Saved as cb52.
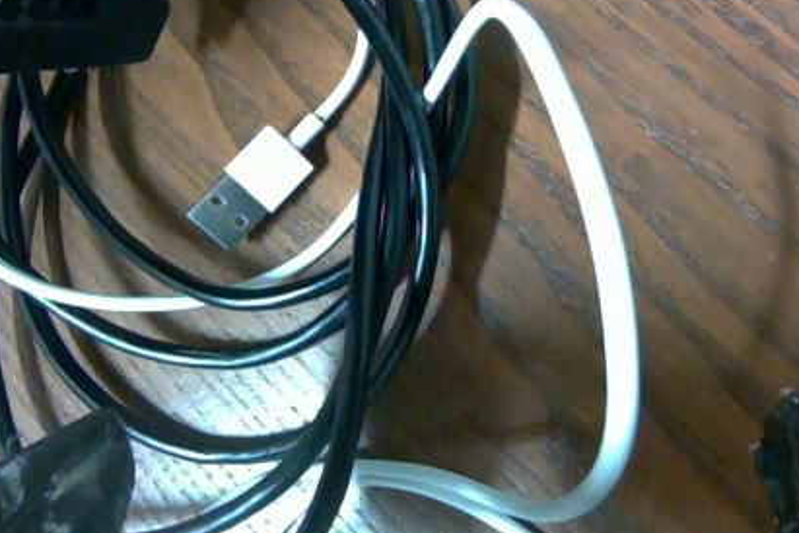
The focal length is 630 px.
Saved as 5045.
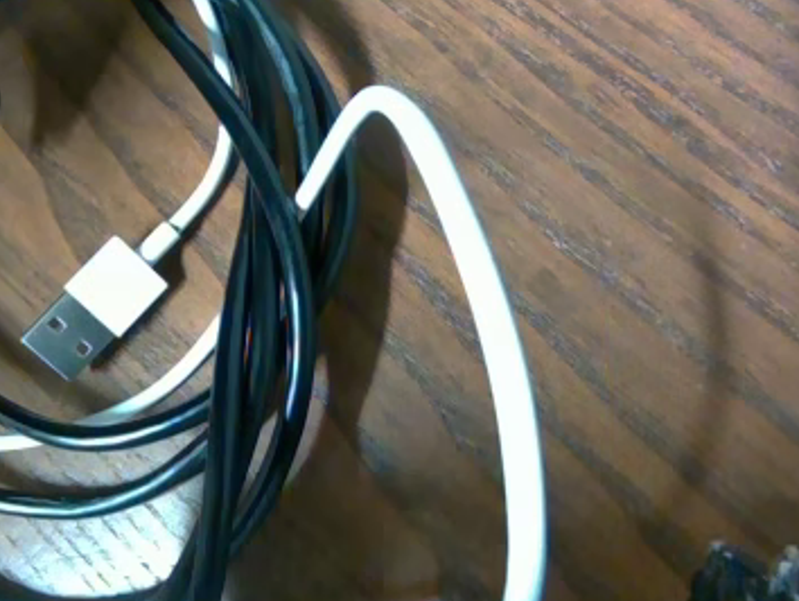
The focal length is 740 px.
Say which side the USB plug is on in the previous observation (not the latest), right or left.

Left

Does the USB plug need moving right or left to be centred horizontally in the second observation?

Right

